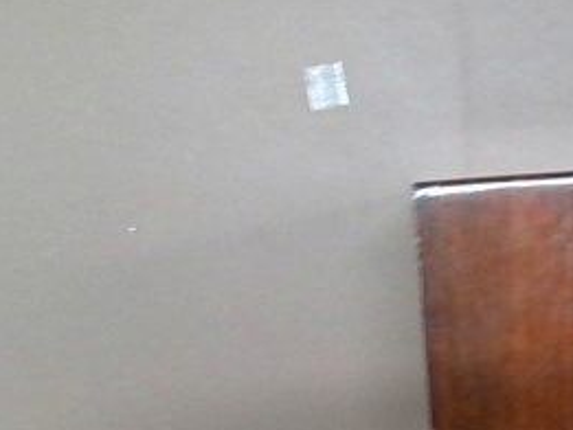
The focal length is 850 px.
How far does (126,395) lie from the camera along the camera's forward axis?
61.6 centimetres

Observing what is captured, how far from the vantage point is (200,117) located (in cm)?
60.5

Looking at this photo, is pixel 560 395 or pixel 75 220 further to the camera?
pixel 75 220

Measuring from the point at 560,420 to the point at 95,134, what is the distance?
38.5cm

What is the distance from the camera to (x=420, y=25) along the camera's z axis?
1.899ft

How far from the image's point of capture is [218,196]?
60.4 cm

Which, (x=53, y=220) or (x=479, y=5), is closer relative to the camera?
(x=479, y=5)

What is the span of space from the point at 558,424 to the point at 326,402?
0.251m

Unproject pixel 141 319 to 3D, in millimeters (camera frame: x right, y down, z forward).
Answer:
(-99, 74, 614)

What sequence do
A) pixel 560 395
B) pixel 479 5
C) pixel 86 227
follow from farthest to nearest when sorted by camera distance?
1. pixel 86 227
2. pixel 479 5
3. pixel 560 395

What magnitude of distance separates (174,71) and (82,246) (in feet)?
0.451

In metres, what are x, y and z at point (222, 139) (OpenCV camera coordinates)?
(-0.041, -0.051, 0.602)

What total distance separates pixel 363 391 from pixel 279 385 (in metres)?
0.059

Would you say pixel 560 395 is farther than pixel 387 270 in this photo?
No

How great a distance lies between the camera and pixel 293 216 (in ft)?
1.952

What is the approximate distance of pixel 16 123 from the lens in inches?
24.66

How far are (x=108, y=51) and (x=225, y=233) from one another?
0.480ft

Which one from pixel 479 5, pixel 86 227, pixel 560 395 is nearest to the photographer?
pixel 560 395

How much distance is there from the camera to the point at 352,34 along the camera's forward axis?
586 millimetres

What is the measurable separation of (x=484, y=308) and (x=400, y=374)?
22.6 centimetres

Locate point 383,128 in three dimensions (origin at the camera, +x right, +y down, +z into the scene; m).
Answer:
(0.067, -0.059, 0.584)

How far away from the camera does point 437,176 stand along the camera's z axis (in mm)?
578

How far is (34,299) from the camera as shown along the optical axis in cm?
62.6
